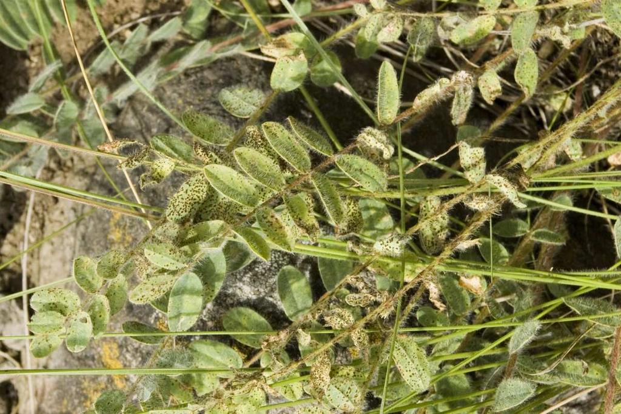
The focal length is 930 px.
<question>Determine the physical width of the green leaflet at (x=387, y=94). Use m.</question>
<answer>About 0.004m</answer>
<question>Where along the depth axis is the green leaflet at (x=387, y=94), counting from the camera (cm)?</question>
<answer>About 18.4cm</answer>
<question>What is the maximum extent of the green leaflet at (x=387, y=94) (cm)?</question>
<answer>About 1.2cm</answer>
